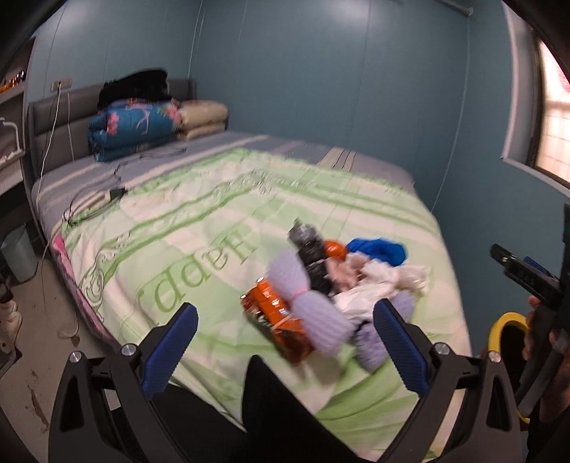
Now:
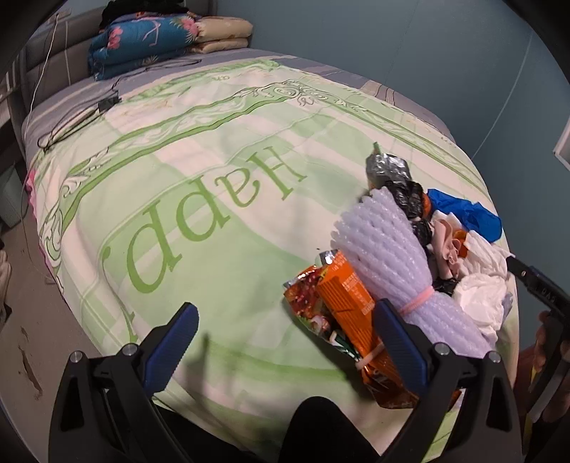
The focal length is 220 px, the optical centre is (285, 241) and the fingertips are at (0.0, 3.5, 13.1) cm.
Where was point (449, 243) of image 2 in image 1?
[340, 271]
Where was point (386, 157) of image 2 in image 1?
[301, 228]
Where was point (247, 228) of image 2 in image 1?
[220, 280]
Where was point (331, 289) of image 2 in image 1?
[257, 293]
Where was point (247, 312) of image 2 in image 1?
[221, 320]
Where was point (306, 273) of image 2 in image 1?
[249, 290]
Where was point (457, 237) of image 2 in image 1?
[359, 266]
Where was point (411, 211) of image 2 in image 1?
[311, 257]
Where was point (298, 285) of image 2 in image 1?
[246, 297]
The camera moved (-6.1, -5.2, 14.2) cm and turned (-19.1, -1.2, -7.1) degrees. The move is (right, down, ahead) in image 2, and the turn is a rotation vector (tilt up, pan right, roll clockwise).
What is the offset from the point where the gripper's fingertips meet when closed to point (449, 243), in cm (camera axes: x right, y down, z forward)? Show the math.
In image 1: (340, 271)
Lens distortion: too large to triangulate
Depth by eye ~ 15.7 cm
Right of the camera ~ 14.7 cm
Down from the camera ~ 0.2 cm
From the fingertips = (right, down, depth) - fingertips = (14.7, 0.2, 15.7) - (0.0, 3.5, 13.1) = (14.7, -3.3, 2.6) cm
Between the fingers? no
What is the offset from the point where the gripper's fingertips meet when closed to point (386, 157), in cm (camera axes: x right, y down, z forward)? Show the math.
In image 1: (301, 228)
Lens distortion: too large to triangulate
Depth by eye ~ 20.2 cm
Right of the camera ~ 10.7 cm
Down from the camera ~ -8.9 cm
From the fingertips = (right, down, depth) - fingertips = (10.7, -8.9, 20.2) - (0.0, 3.5, 13.1) = (10.7, -12.4, 7.1) cm
Between the fingers? no
